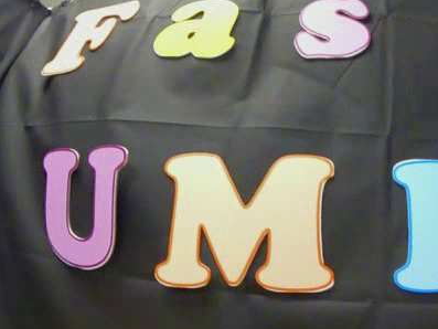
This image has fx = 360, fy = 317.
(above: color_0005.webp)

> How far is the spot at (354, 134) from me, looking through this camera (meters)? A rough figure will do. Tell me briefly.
0.75 meters or so.
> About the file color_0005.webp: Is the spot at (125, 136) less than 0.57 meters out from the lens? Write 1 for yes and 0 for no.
0
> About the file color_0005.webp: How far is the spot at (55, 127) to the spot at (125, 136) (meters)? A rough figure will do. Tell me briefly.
Around 0.26 meters, point to point.
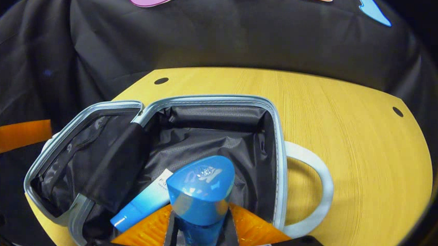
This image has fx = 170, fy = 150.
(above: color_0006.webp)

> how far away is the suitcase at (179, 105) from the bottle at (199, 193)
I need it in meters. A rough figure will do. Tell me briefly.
About 0.26 meters.
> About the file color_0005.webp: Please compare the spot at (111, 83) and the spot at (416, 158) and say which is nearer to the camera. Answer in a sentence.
That would be the spot at (416, 158).
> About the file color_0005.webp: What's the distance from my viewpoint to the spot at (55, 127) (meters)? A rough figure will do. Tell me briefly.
0.94 meters.
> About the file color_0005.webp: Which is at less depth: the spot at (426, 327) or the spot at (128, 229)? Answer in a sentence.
The spot at (426, 327) is closest.
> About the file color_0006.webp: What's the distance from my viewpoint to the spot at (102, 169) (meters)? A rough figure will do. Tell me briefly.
0.19 meters or so.
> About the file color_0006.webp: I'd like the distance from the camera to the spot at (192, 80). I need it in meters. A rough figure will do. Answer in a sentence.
I'd say 0.55 meters.
